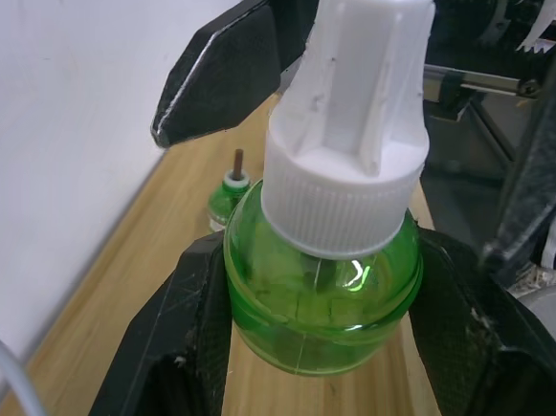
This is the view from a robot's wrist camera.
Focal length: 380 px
[request] What distance is the green liquid bottle at (326,281) from the camera at in centimetres? Format: JSON
[reply] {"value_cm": 6.6}
[request] What distance is the point at (285,316) from the camera at in centimetres? Format: JSON
[reply] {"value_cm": 7.0}
[request] What distance is the point at (505,273) from the camera at in centimetres? Format: JSON
[reply] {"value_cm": 6.6}
[request] What distance is the point at (344,295) from the camera at in centimetres? Format: JSON
[reply] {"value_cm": 6.8}
[request] What distance is the point at (245,96) from the camera at in centimetres? Format: JSON
[reply] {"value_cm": 9.3}
